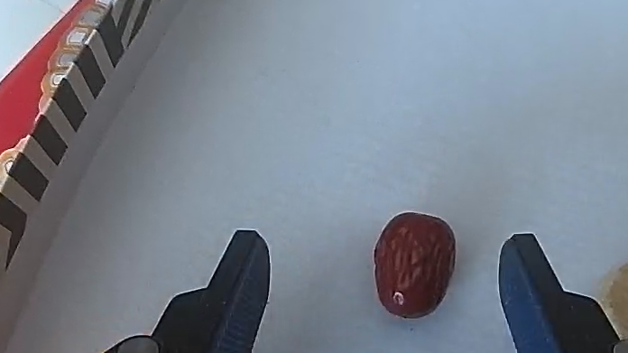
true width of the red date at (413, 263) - 2.2cm
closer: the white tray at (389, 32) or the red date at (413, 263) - The red date
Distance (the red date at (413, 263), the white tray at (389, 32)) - 8.4cm
